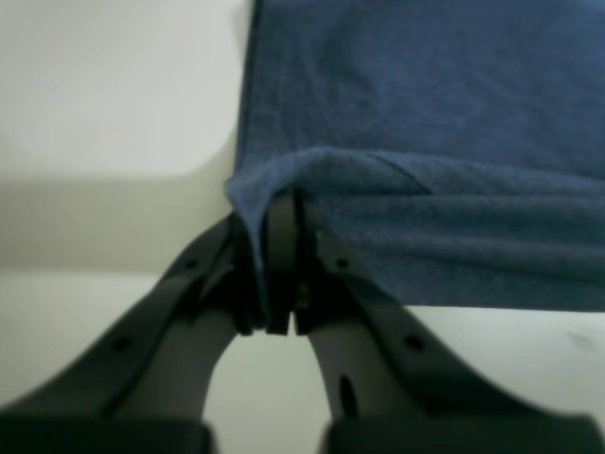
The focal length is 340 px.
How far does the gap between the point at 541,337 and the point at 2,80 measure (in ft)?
1.42

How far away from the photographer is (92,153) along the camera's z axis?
23.7cm

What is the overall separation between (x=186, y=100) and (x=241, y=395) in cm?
21.2

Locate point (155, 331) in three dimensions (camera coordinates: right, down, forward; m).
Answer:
(-0.028, 0.020, 0.062)

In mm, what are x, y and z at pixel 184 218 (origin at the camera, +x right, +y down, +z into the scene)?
(-84, -6, 237)

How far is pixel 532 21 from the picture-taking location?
0.26 metres

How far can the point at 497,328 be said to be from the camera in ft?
0.79

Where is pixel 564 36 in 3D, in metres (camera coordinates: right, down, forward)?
(0.184, -0.135, 0.257)

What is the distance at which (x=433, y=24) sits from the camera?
0.833ft

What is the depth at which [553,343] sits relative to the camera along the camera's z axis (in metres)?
0.25

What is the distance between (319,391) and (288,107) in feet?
0.62

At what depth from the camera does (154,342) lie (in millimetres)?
60

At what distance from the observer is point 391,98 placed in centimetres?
23.9

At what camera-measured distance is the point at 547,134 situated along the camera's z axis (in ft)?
0.79

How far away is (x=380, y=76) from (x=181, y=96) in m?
0.14

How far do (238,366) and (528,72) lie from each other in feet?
0.93

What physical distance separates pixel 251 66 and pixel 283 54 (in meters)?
0.03

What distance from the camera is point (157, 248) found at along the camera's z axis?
234mm
